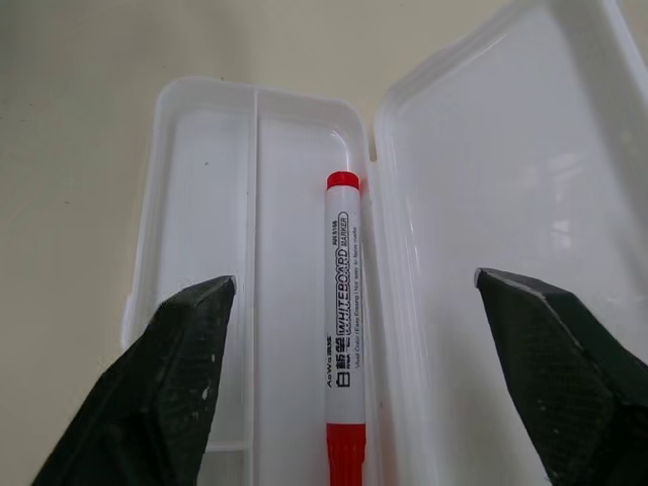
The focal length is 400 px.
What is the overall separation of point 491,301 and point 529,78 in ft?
0.26

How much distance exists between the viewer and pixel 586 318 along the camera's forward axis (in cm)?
7.0

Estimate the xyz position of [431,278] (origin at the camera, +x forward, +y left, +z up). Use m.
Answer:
(0.152, -0.043, -0.014)

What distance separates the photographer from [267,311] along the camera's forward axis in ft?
0.48

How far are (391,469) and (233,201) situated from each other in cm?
11.2

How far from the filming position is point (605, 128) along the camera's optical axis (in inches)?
4.32

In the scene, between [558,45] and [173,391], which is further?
[558,45]

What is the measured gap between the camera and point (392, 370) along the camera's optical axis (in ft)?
0.47

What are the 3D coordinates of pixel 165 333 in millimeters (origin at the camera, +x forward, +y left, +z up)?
(72, 27, -16)

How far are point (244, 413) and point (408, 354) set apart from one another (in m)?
0.06

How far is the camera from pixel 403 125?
173mm

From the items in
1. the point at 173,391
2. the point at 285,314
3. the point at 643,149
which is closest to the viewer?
the point at 173,391

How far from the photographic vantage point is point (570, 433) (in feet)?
0.22

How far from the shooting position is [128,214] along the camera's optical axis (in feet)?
0.47

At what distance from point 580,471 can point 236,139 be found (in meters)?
0.15

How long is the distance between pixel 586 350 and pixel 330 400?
0.09 metres

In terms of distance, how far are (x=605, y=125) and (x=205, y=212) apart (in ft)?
0.43

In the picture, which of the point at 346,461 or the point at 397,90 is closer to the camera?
the point at 346,461

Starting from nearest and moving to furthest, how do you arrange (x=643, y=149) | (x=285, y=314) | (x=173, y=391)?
(x=173, y=391) → (x=643, y=149) → (x=285, y=314)

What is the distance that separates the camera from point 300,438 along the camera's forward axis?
0.14 meters

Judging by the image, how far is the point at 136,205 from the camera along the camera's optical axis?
0.480ft

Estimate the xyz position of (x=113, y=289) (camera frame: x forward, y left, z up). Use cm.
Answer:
(13.4, 6.9, -1.6)

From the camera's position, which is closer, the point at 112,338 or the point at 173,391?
the point at 173,391
